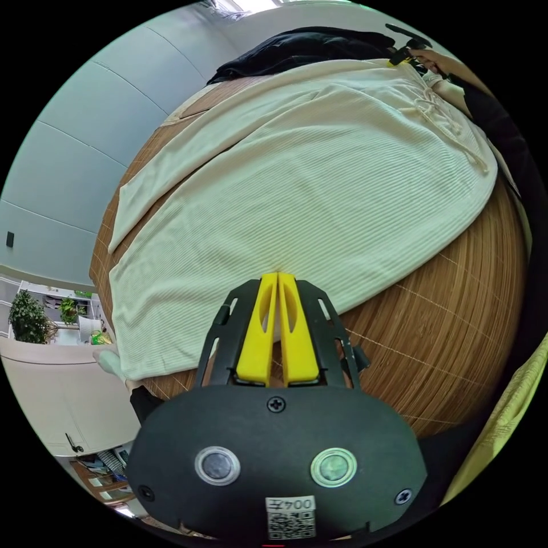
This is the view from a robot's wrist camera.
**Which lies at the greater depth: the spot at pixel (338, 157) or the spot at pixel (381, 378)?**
The spot at pixel (338, 157).

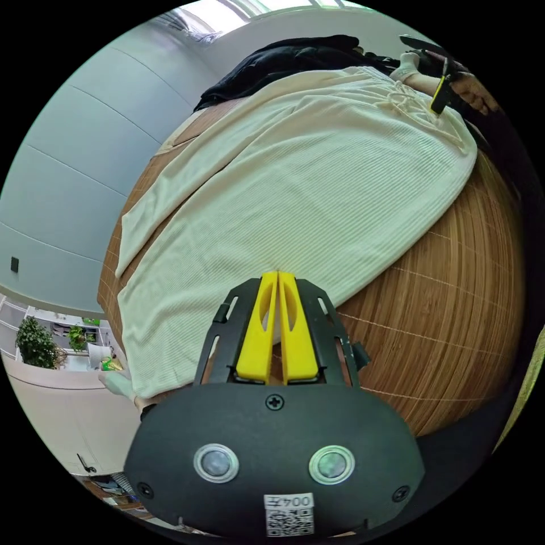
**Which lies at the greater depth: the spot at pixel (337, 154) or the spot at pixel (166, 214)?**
The spot at pixel (166, 214).

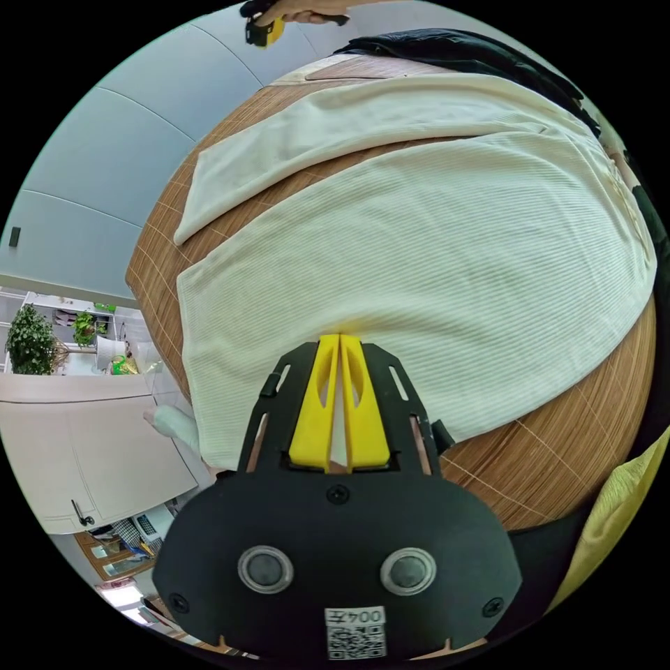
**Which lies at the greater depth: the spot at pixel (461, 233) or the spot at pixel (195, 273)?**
The spot at pixel (195, 273).

